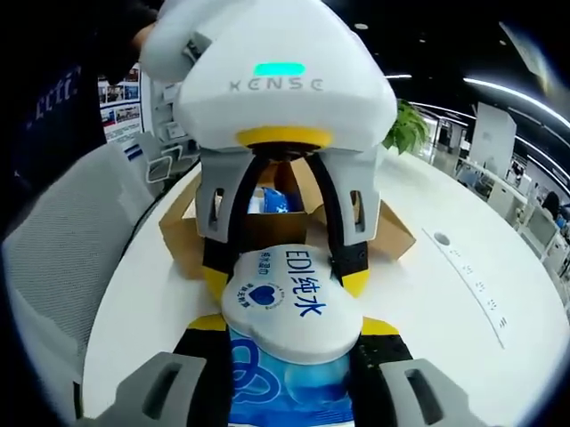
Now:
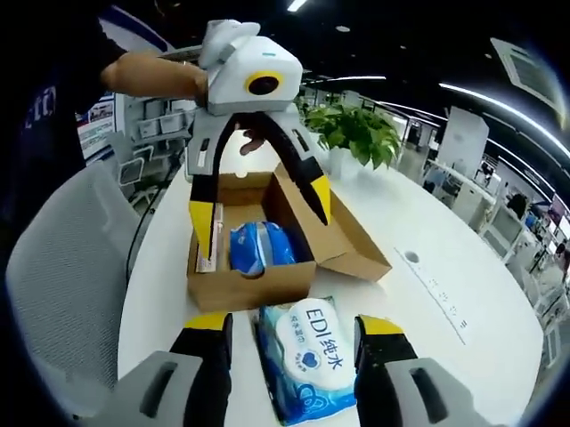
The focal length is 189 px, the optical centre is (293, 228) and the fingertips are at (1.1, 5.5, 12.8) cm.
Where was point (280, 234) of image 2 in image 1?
[279, 196]
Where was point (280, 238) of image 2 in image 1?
[276, 198]
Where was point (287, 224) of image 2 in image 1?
[289, 189]
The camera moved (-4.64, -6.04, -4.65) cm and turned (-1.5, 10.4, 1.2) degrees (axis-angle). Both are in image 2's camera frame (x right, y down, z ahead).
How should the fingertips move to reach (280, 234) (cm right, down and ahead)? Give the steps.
Match in image 1: (279, 196)
Lens distortion: small
Corrected for the turn = (279, 196) rotated by (1.5, -10.4, -1.2) degrees = (243, 190)
Disparity in y = 190 - 234 = -44 px
Pixels from centre = 190 - 228 = -38 px
Depth = (focal length · move down - pixels from centre · move ahead) / disparity = (189 · (-6.04) - (-38) · (-4.65)) / (-44) = (-1141.56 - 176.7) / (-44) = -1318.26 / (-44) = 30.0 cm
Right of the camera = (x - centre x) · depth / focal length = (280 - 293) · 30.0 / 189 = -2.1 cm
Down from the camera = (y - centre y) · depth / focal length = (234 - 228) · 30.0 / 189 = 1.0 cm
From the fingertips = (right, down, depth) - fingertips = (-2.1, 1.0, 30.0) - (1.1, 5.5, 12.8) = (-3.2, -4.5, 17.2) cm
Would the fingertips close on that exact spot? no
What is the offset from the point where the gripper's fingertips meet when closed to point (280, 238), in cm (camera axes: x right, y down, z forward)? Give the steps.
Match in image 1: (276, 198)
Lens distortion: small
Corrected for the turn = (276, 198) rotated by (1.5, -10.4, -1.2) degrees = (240, 193)
Disparity in y = 193 - 238 = -45 px
Pixels from centre = 193 - 228 = -35 px
Depth = (focal length · move down - pixels from centre · move ahead) / disparity = (189 · (-6.04) - (-35) · (-4.65)) / (-45) = (-1141.56 - 162.75) / (-45) = -1304.31 / (-45) = 29.0 cm
Right of the camera = (x - centre x) · depth / focal length = (280 - 293) · 29.0 / 189 = -2.0 cm
Down from the camera = (y - centre y) · depth / focal length = (238 - 228) · 29.0 / 189 = 1.5 cm
From the fingertips = (right, down, depth) - fingertips = (-2.0, 1.5, 29.0) - (1.1, 5.5, 12.8) = (-3.1, -4.0, 16.2) cm
Would the fingertips close on that exact spot? no
